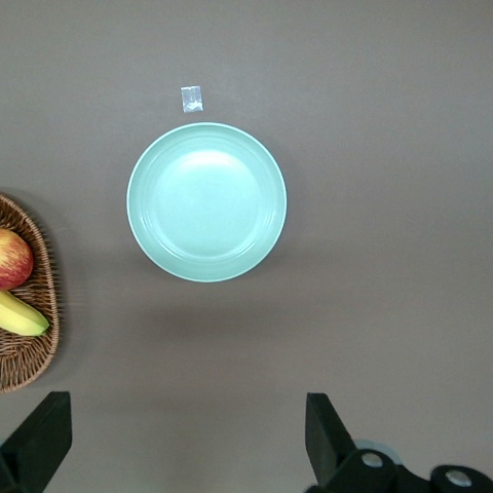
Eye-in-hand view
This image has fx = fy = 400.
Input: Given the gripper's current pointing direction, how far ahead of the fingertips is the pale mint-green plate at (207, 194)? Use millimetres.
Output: Around 356 mm forward.
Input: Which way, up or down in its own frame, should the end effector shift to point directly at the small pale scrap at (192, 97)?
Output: Move the gripper up.
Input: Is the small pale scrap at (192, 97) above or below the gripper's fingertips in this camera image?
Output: In the camera image, the small pale scrap at (192, 97) is above the gripper's fingertips.
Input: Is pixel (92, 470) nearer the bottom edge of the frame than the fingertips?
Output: Yes.
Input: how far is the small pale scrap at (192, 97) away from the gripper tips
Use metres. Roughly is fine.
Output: Looks like 0.41 m.
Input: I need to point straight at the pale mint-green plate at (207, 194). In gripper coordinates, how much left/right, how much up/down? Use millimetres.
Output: Shift 1 mm right and 103 mm up.
